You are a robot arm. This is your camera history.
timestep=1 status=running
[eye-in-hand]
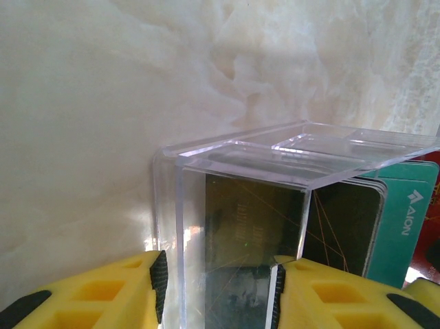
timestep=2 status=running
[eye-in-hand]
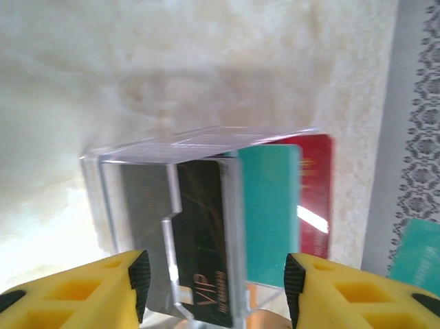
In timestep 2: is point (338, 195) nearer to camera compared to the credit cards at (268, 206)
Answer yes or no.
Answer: No
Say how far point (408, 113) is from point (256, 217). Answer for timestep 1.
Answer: About 12.1 inches
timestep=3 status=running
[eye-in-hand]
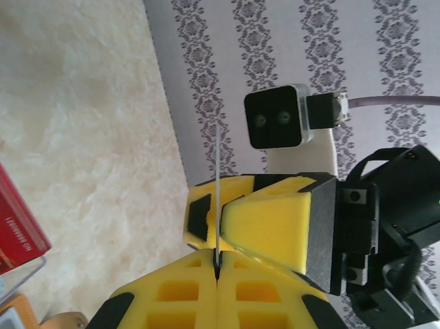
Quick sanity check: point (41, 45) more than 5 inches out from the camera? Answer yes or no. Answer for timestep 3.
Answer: Yes
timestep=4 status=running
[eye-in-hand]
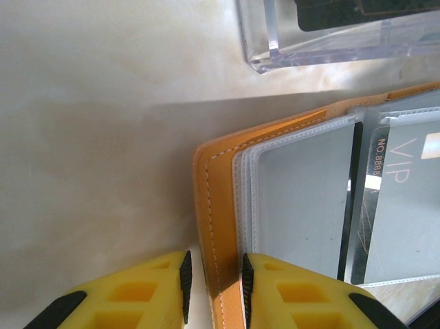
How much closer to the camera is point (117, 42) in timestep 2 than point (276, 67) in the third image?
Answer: 18.0 inches
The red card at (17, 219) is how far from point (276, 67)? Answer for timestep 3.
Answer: About 21.7 inches
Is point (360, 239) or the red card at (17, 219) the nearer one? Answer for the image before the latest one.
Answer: Point (360, 239)
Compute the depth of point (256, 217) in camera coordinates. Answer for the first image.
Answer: About 3.3 inches
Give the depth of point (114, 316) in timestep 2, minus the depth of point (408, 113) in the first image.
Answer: -9.3 inches
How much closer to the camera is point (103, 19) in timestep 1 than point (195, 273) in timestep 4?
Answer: 1.4 inches
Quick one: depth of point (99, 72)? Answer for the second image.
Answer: About 5.1 inches
